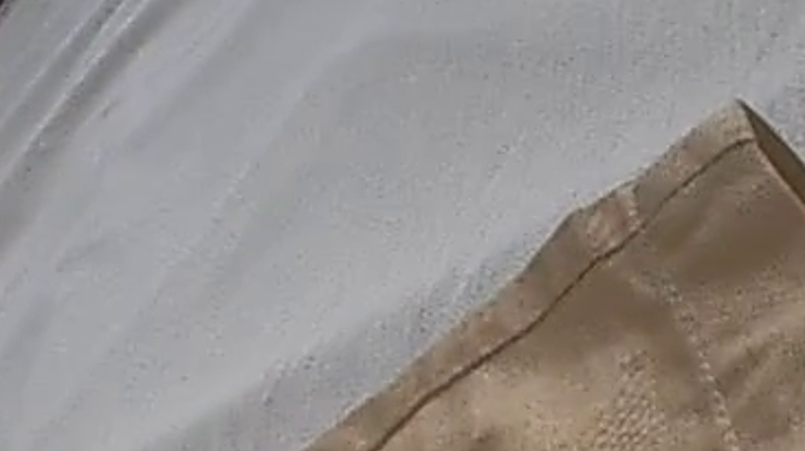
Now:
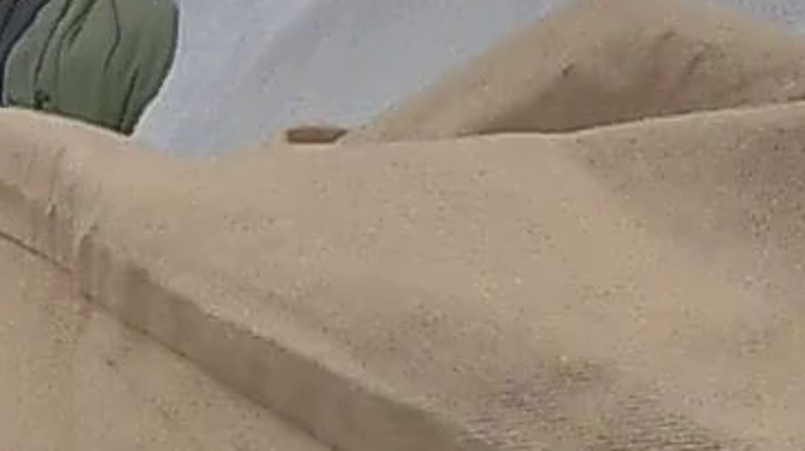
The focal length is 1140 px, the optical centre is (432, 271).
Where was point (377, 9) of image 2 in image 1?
out of view
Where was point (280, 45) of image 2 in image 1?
out of view
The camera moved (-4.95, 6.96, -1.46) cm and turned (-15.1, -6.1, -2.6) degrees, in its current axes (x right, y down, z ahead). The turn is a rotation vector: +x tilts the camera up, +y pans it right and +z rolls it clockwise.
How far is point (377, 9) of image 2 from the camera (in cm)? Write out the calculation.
Match in image 1: out of view, so can't triangulate
Depth by eye ≈ 35.4 cm
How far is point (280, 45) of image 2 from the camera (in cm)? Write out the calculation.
Match in image 1: out of view, so can't triangulate
Depth by eye ≈ 40.1 cm
